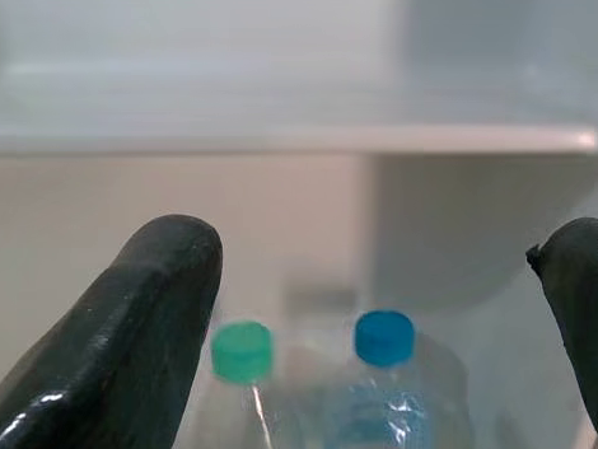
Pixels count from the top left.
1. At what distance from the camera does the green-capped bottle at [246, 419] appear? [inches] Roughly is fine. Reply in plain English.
In camera coordinates, the green-capped bottle at [246, 419] has a depth of 12 in.
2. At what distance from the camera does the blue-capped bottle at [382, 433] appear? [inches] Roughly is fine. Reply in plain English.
In camera coordinates, the blue-capped bottle at [382, 433] has a depth of 10 in.
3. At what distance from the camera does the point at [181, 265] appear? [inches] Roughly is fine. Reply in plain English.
In camera coordinates, the point at [181, 265] has a depth of 3 in.
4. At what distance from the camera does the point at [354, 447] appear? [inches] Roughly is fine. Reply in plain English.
In camera coordinates, the point at [354, 447] has a depth of 10 in.
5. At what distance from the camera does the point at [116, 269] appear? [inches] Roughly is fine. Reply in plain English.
In camera coordinates, the point at [116, 269] has a depth of 3 in.
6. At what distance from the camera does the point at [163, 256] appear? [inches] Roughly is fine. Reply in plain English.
In camera coordinates, the point at [163, 256] has a depth of 3 in.
